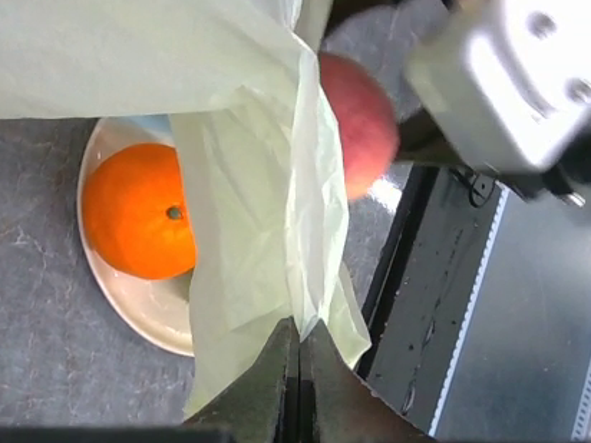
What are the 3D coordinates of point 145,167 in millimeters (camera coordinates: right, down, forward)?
(-79, -28, 300)

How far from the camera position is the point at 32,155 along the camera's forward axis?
0.33 m

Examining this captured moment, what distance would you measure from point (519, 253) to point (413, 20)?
1.017ft

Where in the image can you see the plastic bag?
[55, 13]

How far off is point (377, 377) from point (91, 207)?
32.1 centimetres

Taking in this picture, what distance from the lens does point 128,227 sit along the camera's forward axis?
29.0 centimetres

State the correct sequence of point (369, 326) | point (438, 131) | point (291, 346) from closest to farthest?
point (291, 346)
point (438, 131)
point (369, 326)

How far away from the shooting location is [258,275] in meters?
0.15

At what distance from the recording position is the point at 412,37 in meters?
0.55

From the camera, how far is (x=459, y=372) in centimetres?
59.8

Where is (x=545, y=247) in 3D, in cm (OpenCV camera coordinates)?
(32.6, 3.4, 72.4)

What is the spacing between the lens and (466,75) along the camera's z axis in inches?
5.60

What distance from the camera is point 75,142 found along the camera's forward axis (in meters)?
0.34

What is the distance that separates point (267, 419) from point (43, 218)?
286 mm

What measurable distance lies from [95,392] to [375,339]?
26.3cm

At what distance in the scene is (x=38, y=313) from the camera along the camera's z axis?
0.33 meters

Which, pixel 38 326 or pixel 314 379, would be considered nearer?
pixel 314 379

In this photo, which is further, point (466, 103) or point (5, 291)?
point (5, 291)
